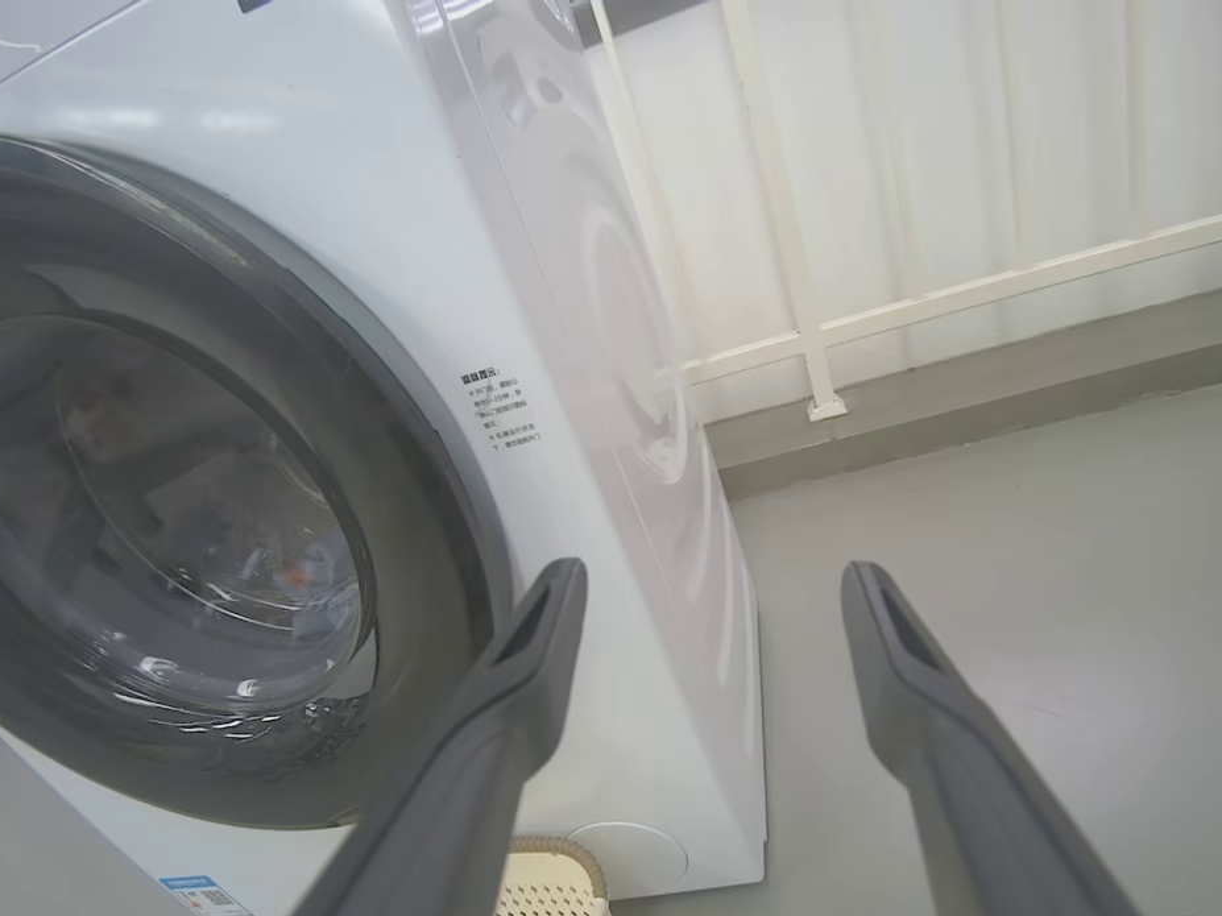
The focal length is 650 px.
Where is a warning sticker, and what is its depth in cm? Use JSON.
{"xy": [493, 386], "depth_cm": 35.7}
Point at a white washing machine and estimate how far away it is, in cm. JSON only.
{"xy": [265, 353], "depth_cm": 32.3}
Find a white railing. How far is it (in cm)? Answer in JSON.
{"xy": [857, 327], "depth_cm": 122.5}
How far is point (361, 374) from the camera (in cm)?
32.2
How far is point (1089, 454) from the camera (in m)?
1.03
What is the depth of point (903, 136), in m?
1.11
